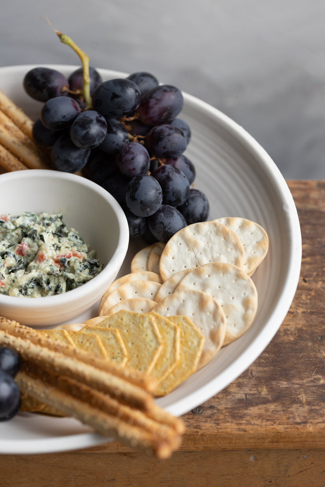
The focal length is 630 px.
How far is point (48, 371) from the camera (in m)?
0.349
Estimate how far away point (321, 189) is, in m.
0.550
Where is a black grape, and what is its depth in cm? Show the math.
Pixel: (116, 98)
Opposite edges: (92, 102), (140, 93)
Apparent size = sqrt((140 - 92)^2 + (102 - 93)^2) = 49 px
Actual size: about 3.3 cm
Distance = focal length * actual size / apparent size = 630 * 3.3 / 49 = 42.4 cm
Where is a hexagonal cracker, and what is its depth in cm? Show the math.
Pixel: (137, 338)
Opposite edges: (120, 310), (154, 364)
Apparent size = sqrt((154 - 120)^2 + (364 - 310)^2) = 64 px
Actual size: about 3.8 cm
Distance = focal length * actual size / apparent size = 630 * 3.8 / 64 = 37.4 cm
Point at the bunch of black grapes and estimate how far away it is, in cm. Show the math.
Pixel: (123, 145)
Opposite edges: (39, 67), (204, 220)
Apparent size = sqrt((204 - 39)^2 + (220 - 67)^2) = 225 px
Actual size: about 16.0 cm
Distance = focal length * actual size / apparent size = 630 * 16.0 / 225 = 44.8 cm
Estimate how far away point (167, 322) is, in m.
0.380
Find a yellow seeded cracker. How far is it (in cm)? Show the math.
Pixel: (185, 355)
Opposite edges: (165, 395), (191, 322)
Apparent size = sqrt((191 - 165)^2 + (395 - 322)^2) = 77 px
Actual size: about 4.6 cm
Distance = focal length * actual size / apparent size = 630 * 4.6 / 77 = 37.6 cm
